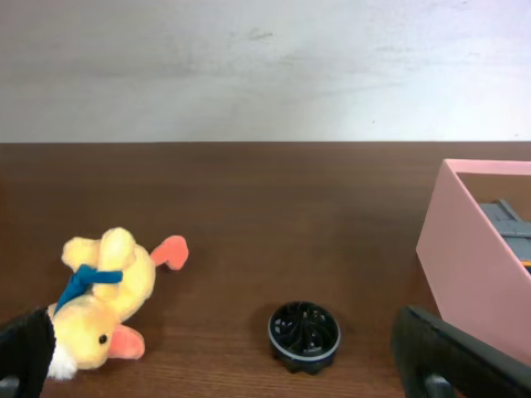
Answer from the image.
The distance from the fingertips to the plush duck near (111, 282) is 18.7 cm.
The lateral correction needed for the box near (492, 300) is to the right.
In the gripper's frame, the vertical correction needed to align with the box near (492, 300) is 8.1 cm down.
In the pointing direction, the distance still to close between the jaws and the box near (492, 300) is 10.1 cm.
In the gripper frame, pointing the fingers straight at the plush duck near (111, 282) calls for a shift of 8.3 cm to the left and 9.7 cm down.
